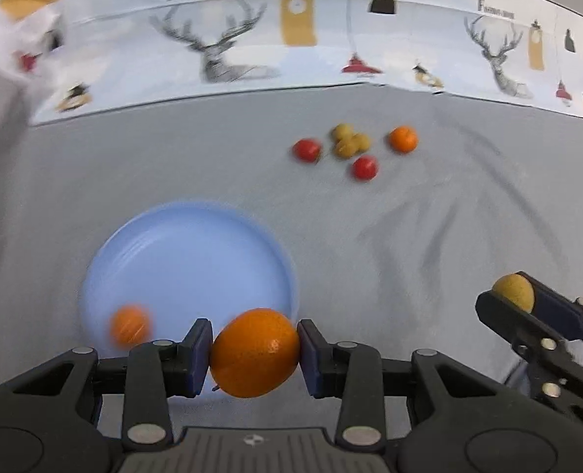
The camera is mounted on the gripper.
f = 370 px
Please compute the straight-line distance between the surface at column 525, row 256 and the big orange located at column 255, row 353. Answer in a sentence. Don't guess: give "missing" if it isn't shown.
The 3D distance between the surface at column 525, row 256 and the big orange located at column 255, row 353 comes to 42.9 cm.
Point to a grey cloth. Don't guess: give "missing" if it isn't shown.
column 439, row 254
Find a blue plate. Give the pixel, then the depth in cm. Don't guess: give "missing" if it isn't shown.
column 188, row 265, 34.0 cm
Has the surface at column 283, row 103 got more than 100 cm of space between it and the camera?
No
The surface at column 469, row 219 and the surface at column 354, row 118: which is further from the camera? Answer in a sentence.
Between the surface at column 469, row 219 and the surface at column 354, row 118, the one lying at greater depth is the surface at column 354, row 118.
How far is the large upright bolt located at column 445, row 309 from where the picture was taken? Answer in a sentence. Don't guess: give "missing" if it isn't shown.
missing
